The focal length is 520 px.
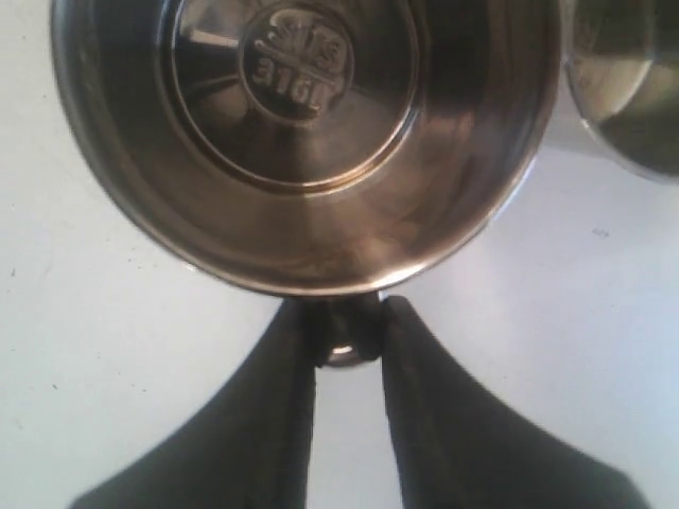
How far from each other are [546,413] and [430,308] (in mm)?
77

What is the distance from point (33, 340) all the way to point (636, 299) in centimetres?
25.2

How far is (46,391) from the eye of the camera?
0.204 m

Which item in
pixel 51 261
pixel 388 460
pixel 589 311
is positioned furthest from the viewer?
pixel 589 311

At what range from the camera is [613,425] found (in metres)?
0.247

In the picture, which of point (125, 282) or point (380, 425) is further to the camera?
point (125, 282)

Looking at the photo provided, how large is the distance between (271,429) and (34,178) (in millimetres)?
156

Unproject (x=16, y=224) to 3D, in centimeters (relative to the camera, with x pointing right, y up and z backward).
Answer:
(-11.6, 0.3, -19.0)

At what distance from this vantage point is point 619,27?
0.674 ft

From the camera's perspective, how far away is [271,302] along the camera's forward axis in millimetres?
211

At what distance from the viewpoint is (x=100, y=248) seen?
0.196 meters

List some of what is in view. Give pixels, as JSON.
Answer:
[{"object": "steel mug", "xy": [302, 137]}]

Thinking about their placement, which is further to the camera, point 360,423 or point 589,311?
point 589,311

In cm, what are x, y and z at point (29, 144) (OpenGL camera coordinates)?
(-10.8, 3.1, -18.5)

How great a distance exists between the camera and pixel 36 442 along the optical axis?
207 millimetres

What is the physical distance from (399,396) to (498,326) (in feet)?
0.510

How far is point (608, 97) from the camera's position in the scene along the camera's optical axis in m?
0.210

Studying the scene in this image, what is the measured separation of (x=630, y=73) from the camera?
0.689 feet
